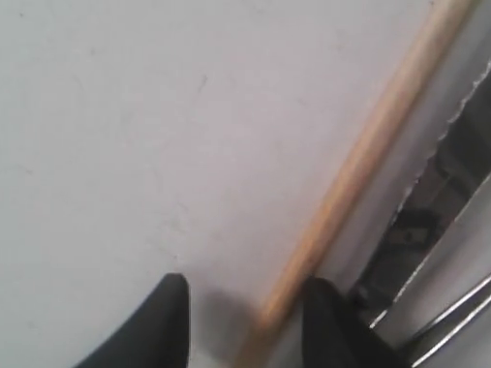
Input: to reach the wooden chopstick located at 358,185 do the jaws go right? Write 1 for yes and 0 for no.
Output: 1
Input: Quick check: fingertips to the wooden chopstick located at 358,185, along the approach axis, how far? (in millimeters) Digits only.
Output: 20
Input: In the wrist-mounted camera's picture, how far above or below the tool's aim does the wooden chopstick located at 358,185 appear? (in millimeters)
Output: up: 34
